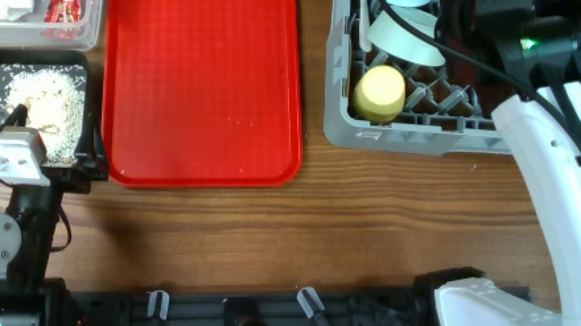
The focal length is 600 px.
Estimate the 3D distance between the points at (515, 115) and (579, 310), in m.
0.141
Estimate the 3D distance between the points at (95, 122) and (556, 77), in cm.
49.0
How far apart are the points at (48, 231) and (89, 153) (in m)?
0.098
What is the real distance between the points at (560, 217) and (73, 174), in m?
0.478
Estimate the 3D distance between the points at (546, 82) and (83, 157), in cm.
46.6
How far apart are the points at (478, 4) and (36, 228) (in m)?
0.502
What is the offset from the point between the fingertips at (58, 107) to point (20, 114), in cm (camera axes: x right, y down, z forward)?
-4.9, 0.8, 0.3
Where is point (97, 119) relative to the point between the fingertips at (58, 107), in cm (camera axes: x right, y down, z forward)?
5.0, 1.4, -1.4
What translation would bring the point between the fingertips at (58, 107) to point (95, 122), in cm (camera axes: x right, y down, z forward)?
5.0, 1.7, -2.1
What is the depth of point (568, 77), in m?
0.449
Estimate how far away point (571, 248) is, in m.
0.422
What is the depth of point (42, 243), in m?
0.669
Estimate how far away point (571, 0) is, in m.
0.555
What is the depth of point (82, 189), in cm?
70.8
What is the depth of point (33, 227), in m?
0.666
